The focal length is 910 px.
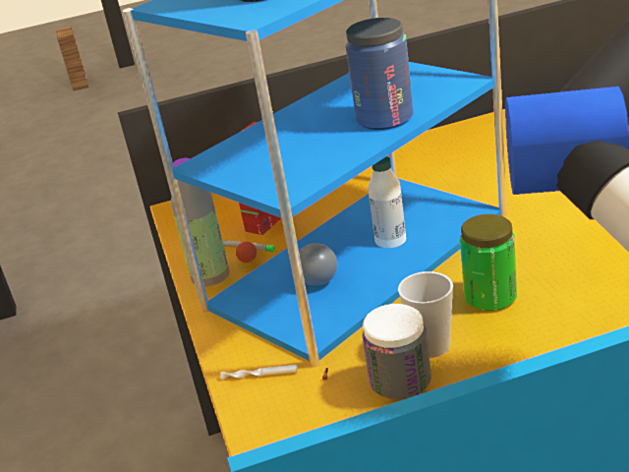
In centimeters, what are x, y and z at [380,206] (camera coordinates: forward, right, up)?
(145.1, 10.6, 4.8)

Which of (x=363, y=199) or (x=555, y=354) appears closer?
(x=555, y=354)

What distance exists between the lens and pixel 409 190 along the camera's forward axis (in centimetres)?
164.6

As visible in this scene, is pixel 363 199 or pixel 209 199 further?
pixel 363 199

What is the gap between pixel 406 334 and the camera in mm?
1144

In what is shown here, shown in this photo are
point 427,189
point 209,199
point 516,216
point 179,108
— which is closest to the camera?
point 209,199

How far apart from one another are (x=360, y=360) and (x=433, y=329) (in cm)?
11.9

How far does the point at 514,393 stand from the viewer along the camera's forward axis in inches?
35.89

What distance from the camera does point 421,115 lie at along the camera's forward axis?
1343mm

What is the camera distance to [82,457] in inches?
85.28

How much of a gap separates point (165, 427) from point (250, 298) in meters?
0.909

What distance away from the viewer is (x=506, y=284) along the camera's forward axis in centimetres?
130.2

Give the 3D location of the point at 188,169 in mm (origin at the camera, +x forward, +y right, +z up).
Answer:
(1304, -181, 95)

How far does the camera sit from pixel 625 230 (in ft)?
2.498

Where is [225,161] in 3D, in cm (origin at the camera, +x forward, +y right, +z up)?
(130.8, -12.8, 10.7)

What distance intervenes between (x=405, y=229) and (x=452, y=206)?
0.103 m

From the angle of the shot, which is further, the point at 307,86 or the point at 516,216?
the point at 307,86

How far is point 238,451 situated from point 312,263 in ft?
1.115

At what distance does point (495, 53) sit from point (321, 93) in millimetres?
281

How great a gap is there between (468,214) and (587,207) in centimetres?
75.3

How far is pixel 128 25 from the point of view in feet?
3.922

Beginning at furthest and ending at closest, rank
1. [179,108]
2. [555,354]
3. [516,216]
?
[179,108] → [516,216] → [555,354]

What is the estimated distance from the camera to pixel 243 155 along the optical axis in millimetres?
1316
